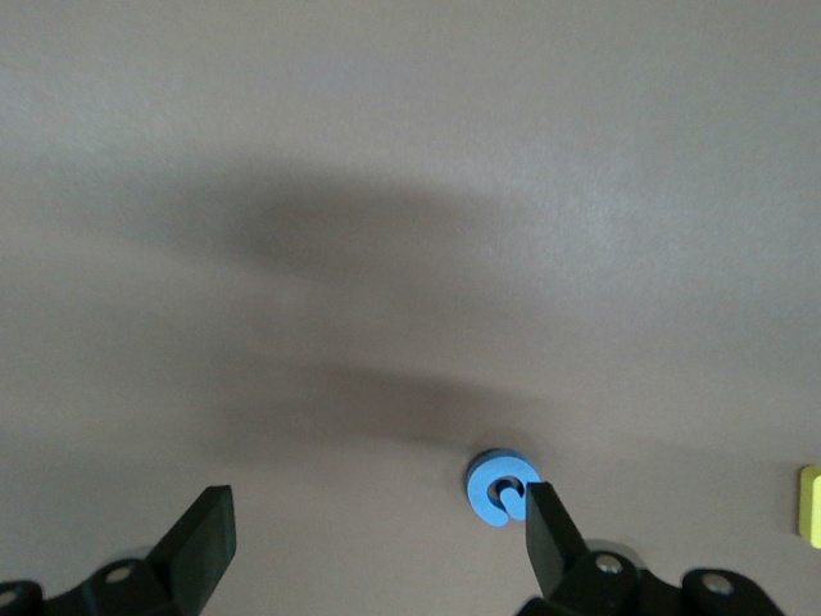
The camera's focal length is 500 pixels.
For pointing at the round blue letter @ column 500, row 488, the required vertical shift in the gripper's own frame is down.
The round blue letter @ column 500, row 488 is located 7 cm from the end effector's fingertips.
